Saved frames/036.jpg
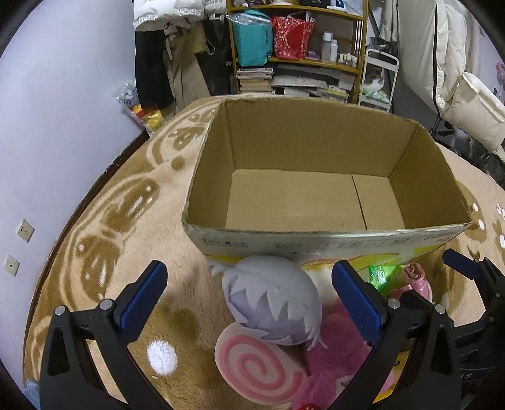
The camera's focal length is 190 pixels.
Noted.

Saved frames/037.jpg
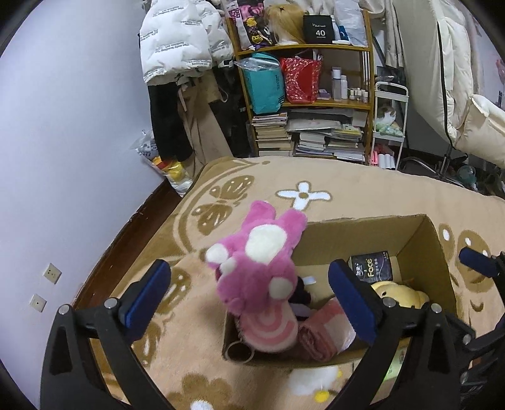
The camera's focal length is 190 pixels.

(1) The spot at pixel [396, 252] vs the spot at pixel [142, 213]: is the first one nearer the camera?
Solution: yes
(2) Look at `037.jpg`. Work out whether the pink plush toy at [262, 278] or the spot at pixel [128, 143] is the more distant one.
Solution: the spot at pixel [128, 143]
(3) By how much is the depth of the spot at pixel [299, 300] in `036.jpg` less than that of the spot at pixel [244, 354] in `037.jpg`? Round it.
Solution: 2 inches
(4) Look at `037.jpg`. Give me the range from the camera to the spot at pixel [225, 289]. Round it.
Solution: 5 inches
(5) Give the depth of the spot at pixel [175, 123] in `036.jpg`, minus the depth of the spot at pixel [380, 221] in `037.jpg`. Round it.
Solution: 9 inches
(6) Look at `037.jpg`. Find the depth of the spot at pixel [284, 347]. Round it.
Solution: 5 inches
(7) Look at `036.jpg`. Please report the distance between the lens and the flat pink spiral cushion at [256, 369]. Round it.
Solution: 4 inches
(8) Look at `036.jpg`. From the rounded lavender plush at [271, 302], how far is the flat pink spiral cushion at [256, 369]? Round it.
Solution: 3 inches
